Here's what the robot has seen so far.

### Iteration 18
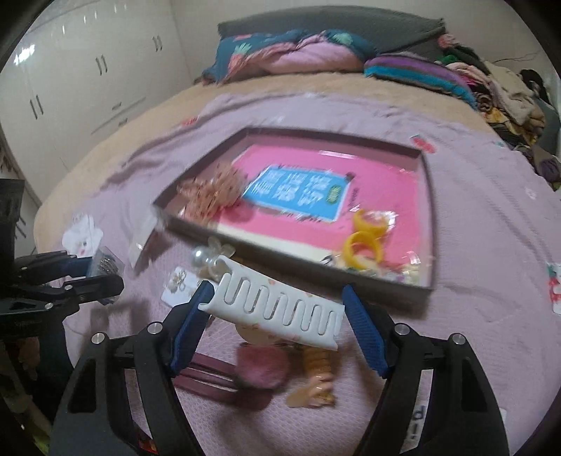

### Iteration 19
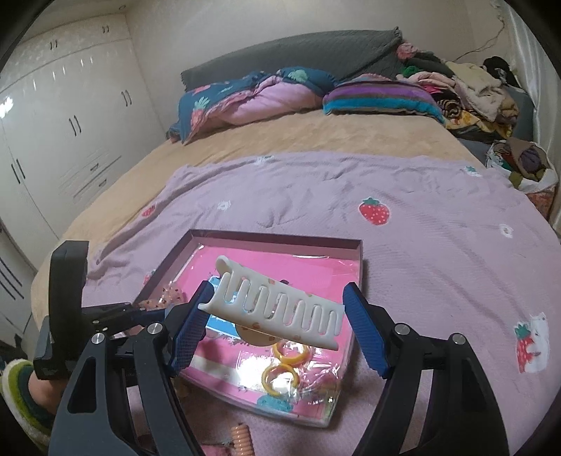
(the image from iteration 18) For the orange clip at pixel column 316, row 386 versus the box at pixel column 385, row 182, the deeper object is the box.
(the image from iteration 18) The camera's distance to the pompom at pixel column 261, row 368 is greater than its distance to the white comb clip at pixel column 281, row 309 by 2.3 centimeters.
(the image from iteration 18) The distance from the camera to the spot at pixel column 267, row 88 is 77.7 centimeters.
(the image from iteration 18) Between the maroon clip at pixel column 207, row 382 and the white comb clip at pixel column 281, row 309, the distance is 9.7 centimeters.
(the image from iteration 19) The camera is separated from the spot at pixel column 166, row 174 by 84.2 centimeters.
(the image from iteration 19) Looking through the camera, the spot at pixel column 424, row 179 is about 39.1 centimeters away.
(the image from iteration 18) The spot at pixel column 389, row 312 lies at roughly 15.2 centimeters from the camera.
